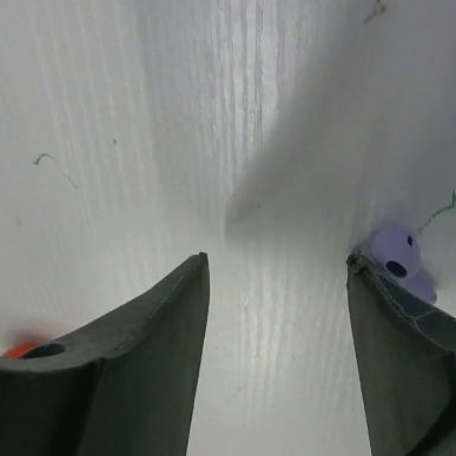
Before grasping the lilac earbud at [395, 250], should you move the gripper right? yes
